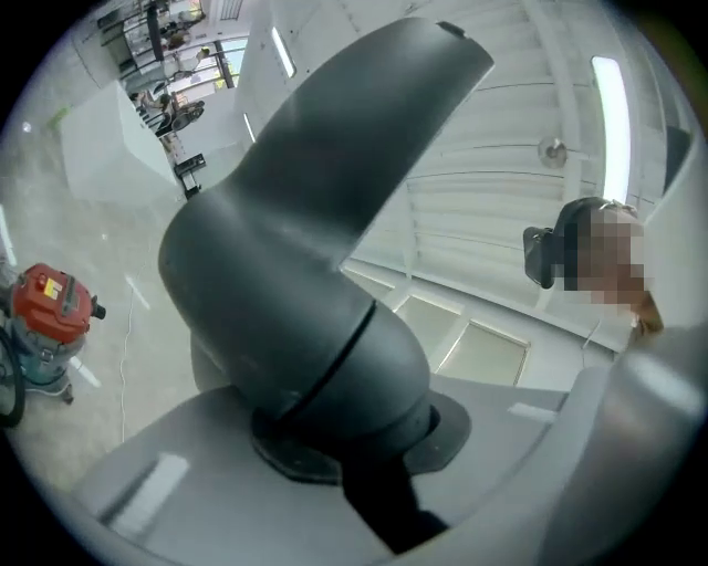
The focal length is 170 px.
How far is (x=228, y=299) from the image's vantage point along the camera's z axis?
6.5cm

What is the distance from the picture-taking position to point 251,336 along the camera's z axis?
66 mm

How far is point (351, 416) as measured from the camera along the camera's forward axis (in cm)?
7.3

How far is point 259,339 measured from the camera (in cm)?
6.6

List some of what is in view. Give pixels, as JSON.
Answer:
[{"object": "grey elbow", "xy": [298, 276]}]

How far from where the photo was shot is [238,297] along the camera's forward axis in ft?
0.21

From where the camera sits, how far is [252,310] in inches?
2.60

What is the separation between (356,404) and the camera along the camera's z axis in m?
0.07

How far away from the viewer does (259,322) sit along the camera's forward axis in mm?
66
